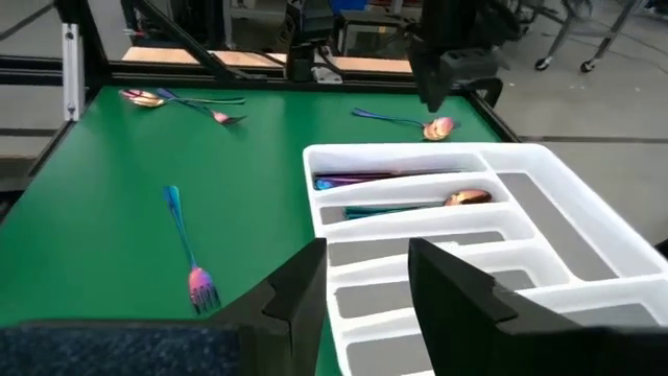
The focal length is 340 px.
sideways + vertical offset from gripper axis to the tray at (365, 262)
right: 2.1 cm; down: 14.5 cm
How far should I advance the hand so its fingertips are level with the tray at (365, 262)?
21.6 cm
